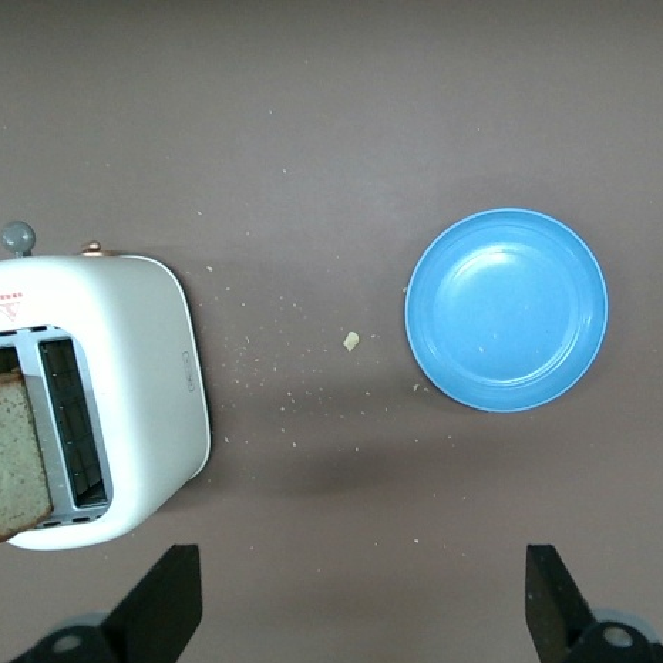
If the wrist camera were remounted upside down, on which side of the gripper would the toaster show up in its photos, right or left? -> right
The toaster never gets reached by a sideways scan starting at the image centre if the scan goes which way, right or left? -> right
